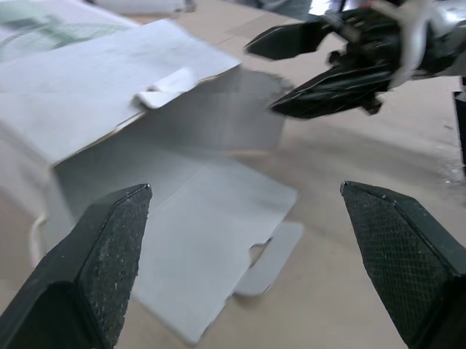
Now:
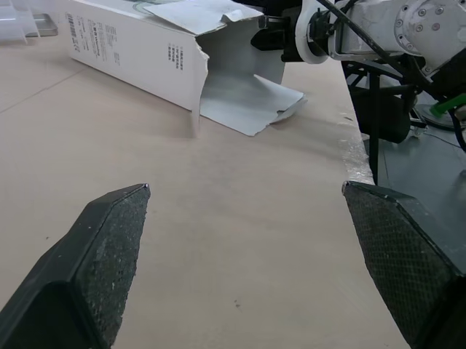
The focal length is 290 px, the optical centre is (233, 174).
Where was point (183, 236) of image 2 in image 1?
[299, 192]
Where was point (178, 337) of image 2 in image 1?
[295, 255]
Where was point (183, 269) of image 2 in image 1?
[299, 214]
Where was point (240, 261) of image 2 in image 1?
[342, 220]
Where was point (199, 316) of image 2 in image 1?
[310, 248]
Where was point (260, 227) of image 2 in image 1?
hidden
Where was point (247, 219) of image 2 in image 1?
hidden
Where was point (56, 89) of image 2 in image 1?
hidden
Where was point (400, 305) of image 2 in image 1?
on the gripper
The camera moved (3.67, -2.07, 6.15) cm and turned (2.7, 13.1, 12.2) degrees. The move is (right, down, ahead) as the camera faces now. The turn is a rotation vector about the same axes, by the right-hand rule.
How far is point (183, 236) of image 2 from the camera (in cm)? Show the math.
Match in image 1: (299, 192)
Lens distortion: small
Without the rotation = (299, 192) rotated by (-2.7, -13.1, -12.2) degrees = (236, 198)
Shift in x = 236 - 183 = 53 px
Pixels from centre = 236 - 233 = 3 px
Depth = (focal length · move right - pixels from centre · move ahead) / shift = (290 · 3.67 - 3 · 6.15) / 53 = (1064.3 - 18.45) / 53 = 1045.85 / 53 = 19.7 cm
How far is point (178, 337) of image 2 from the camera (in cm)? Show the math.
Match in image 1: (295, 255)
Lens distortion: small
Without the rotation = (295, 255) rotated by (-2.7, -13.1, -12.2) degrees = (245, 260)
Shift in y = 260 - 337 = -77 px
Pixels from centre = 260 - 174 = 86 px
Depth = (focal length · move down - pixels from centre · move ahead) / shift = (290 · (-2.07) - 86 · 6.15) / (-77) = (-600.3 - 528.9) / (-77) = -1129.2 / (-77) = 14.7 cm
